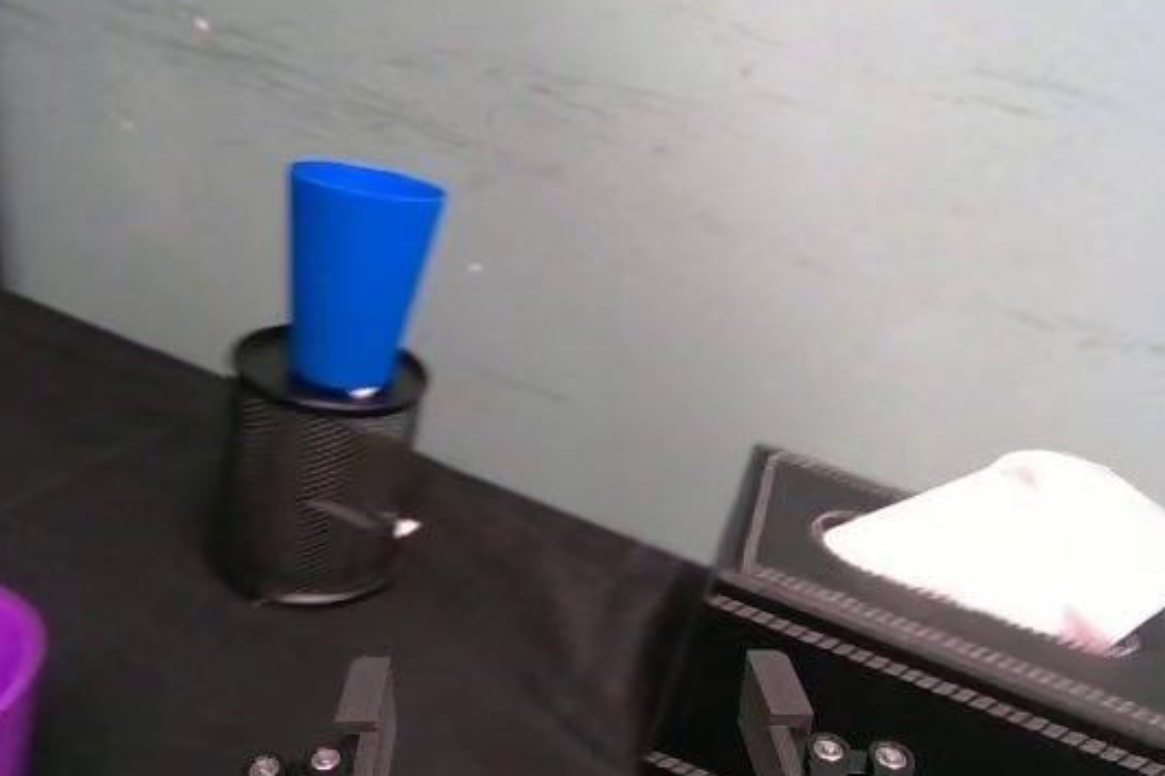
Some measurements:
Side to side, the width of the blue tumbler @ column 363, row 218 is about 4.9 cm.
